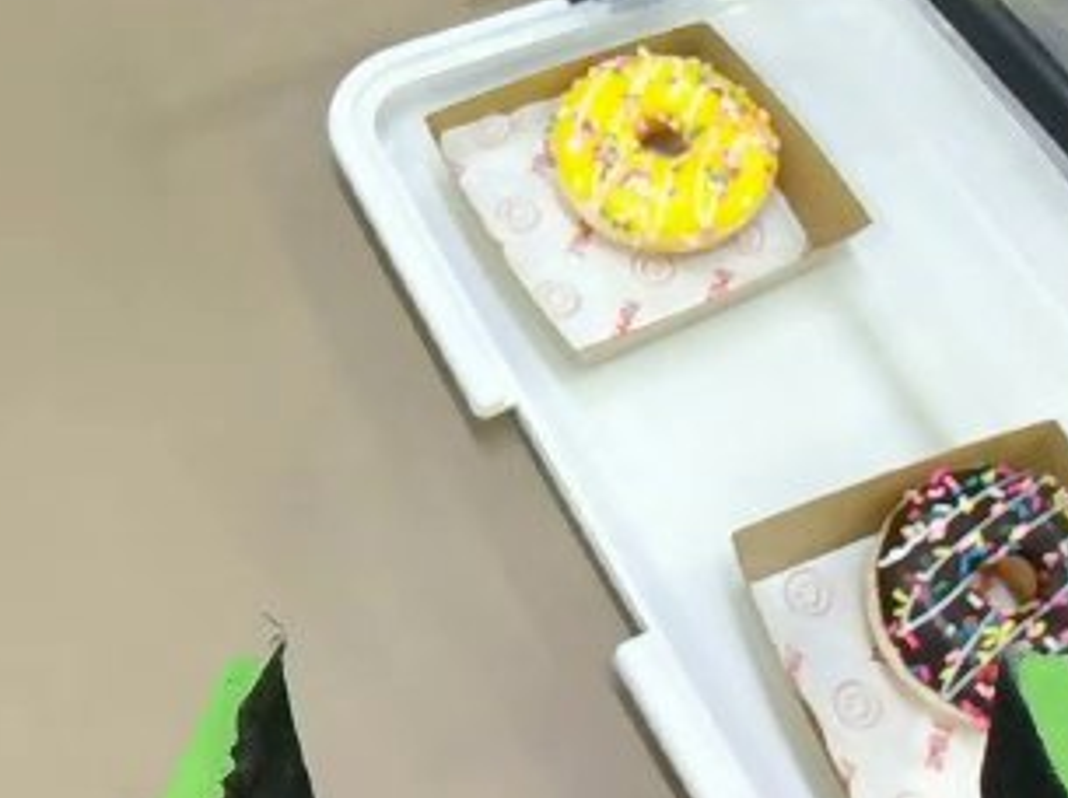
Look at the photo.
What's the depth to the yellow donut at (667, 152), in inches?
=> 20.5in
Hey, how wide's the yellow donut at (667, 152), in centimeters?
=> 9.2cm
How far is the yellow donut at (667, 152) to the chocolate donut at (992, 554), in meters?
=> 0.211m
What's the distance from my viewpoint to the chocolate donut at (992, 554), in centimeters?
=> 42.5cm
